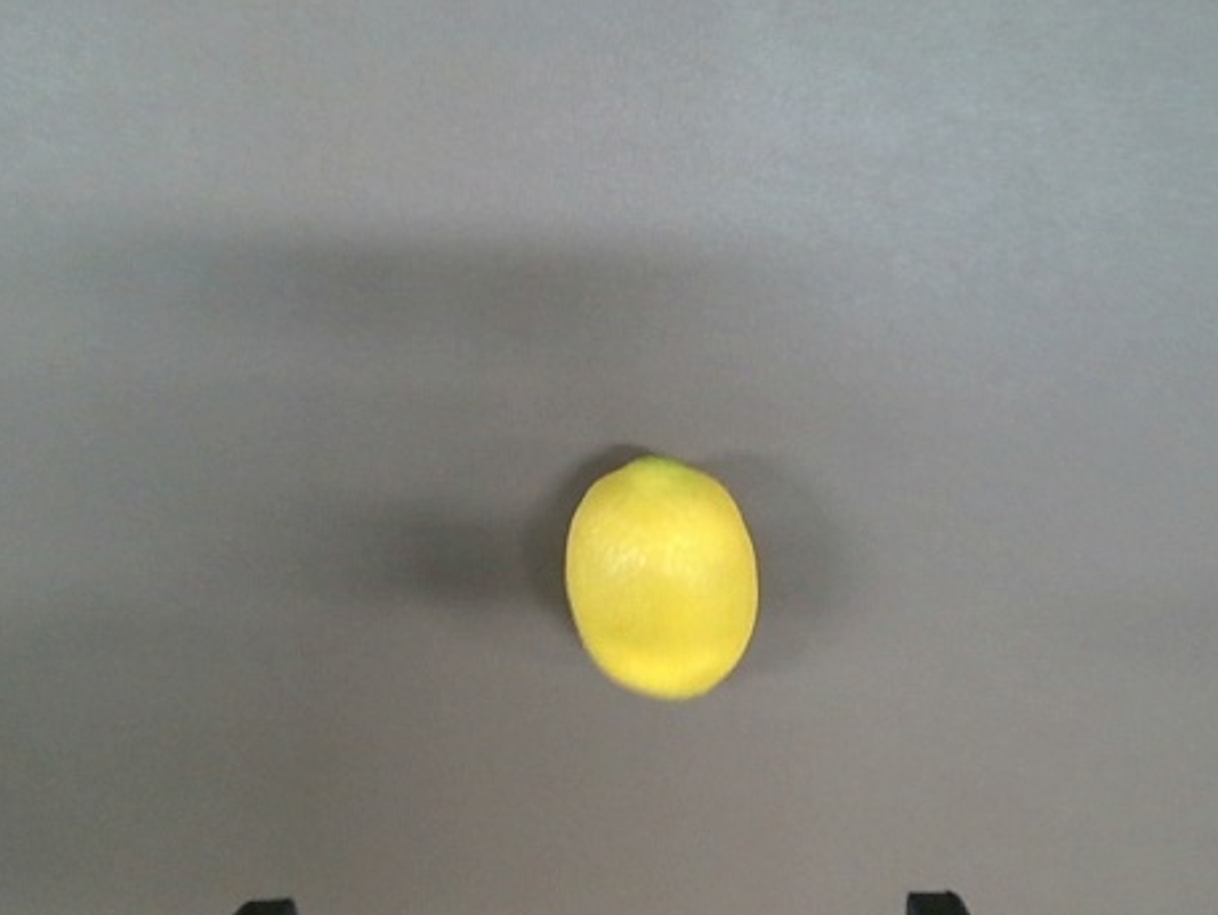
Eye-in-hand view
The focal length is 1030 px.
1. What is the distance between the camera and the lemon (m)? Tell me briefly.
Estimated at 0.315 meters.
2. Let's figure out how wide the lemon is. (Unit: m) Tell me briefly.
My estimate is 0.060 meters.
